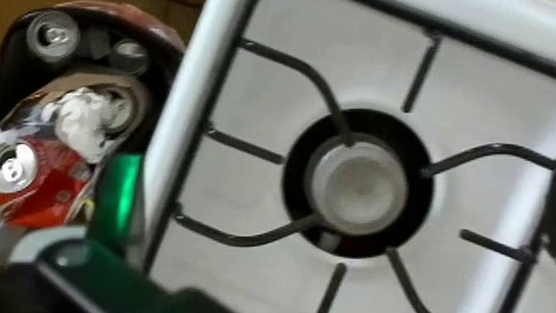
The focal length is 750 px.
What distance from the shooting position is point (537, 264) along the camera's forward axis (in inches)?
19.59

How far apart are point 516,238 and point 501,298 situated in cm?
3.9

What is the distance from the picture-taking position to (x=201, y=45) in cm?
47.8

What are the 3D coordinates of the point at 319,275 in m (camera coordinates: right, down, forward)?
(0.027, 0.079, 0.516)

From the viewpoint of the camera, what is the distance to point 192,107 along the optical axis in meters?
0.48

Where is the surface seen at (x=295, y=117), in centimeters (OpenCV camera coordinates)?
(1.1, -2.6, 49.7)

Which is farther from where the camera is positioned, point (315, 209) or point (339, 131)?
point (315, 209)

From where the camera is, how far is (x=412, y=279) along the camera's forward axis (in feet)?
1.70

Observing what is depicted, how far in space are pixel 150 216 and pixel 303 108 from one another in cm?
12.2

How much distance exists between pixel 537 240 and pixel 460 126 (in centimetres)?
8.5

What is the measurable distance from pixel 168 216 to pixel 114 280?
0.39 meters

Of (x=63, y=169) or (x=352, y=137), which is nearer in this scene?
(x=352, y=137)

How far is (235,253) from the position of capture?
0.51 metres

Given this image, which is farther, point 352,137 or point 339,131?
point 352,137

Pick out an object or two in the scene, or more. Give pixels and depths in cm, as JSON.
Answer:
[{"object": "burner", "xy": [357, 186], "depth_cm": 49.7}]

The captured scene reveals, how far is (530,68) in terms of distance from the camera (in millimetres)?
488

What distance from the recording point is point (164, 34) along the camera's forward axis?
939mm

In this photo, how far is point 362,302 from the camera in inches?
20.39
